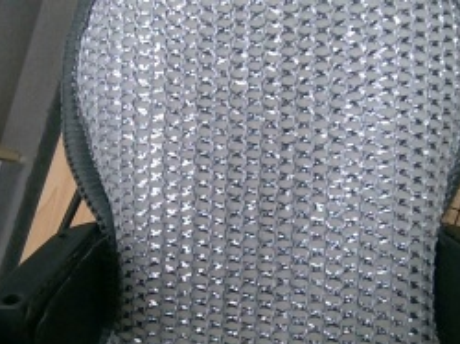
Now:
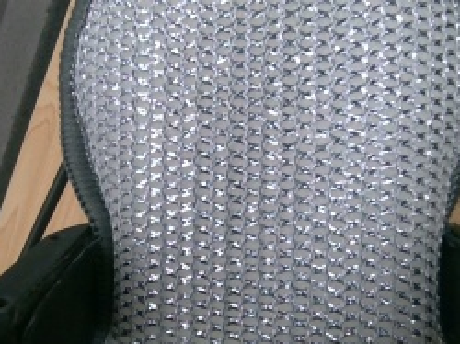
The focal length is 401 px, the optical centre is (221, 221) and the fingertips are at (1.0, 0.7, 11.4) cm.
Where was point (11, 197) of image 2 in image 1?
[52, 181]
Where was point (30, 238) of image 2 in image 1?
[62, 225]
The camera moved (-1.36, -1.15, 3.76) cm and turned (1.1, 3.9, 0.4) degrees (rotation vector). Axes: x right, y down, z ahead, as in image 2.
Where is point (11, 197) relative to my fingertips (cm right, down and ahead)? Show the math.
Same point in image 1: (52, 181)
Lens distortion: small
Corrected for the turn = (52, 181) rotated by (-1.1, -3.9, -0.4) degrees = (19, 189)
Parallax in x = 19 - 11 = 8 px, too small to triangulate
Estimated depth ≈ 31.0 cm
Right of the camera = (x - centre x) * depth / focal length = (11 - 221) * 31.0 / 401 = -16.2 cm
Down from the camera = (y - centre y) * depth / focal length = (197 - 221) * 31.0 / 401 = -1.9 cm
Offset = (right, down, depth) - fingertips = (-16.2, -1.9, 31.0) - (1.0, 0.7, 11.4) = (-17.2, -2.6, 19.6) cm
Between the fingers? no
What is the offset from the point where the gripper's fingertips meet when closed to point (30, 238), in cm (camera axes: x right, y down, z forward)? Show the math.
Same point in image 1: (62, 225)
Lens distortion: small
Corrected for the turn = (62, 225) rotated by (-1.1, -3.9, -0.4) degrees = (29, 234)
Parallax in y = 234 - 238 = -4 px, too small to triangulate
Estimated depth ≈ 30.0 cm
Right of the camera = (x - centre x) * depth / focal length = (30 - 221) * 30.0 / 401 = -14.3 cm
Down from the camera = (y - centre y) * depth / focal length = (238 - 221) * 30.0 / 401 = 1.3 cm
Offset = (right, down, depth) - fingertips = (-14.3, 1.3, 30.0) - (1.0, 0.7, 11.4) = (-15.3, 0.6, 18.6) cm
Between the fingers? no
